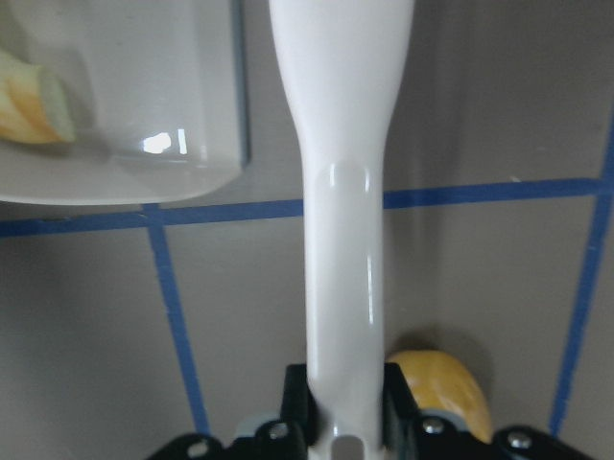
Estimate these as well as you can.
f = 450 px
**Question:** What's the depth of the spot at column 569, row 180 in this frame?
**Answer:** 22.5 centimetres

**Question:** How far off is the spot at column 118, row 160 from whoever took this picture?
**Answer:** 22.4 centimetres

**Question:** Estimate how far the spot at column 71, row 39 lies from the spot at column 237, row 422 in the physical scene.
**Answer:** 24.8 centimetres

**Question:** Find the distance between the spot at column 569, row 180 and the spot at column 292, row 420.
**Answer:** 18.9 centimetres

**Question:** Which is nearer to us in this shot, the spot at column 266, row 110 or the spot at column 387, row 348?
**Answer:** the spot at column 266, row 110

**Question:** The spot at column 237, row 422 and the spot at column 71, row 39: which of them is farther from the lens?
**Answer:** the spot at column 237, row 422

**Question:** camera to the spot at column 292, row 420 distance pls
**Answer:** 11.8 centimetres

